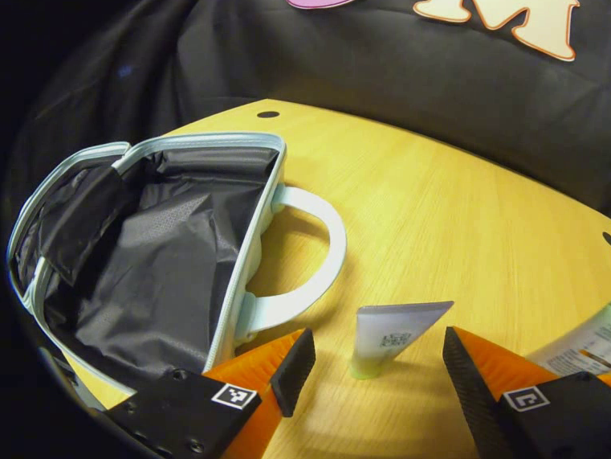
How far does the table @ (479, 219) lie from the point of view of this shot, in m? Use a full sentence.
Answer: The range from the camera to the table @ (479, 219) is 0.298 m.
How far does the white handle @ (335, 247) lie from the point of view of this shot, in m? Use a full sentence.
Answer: The range from the camera to the white handle @ (335, 247) is 0.191 m.
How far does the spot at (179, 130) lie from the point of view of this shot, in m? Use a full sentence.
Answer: The range from the camera to the spot at (179, 130) is 0.524 m.
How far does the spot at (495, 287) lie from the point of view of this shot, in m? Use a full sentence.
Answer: The range from the camera to the spot at (495, 287) is 0.213 m.
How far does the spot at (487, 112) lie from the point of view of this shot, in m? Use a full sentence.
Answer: The range from the camera to the spot at (487, 112) is 0.372 m.
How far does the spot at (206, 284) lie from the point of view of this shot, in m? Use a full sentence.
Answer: The range from the camera to the spot at (206, 284) is 0.211 m.
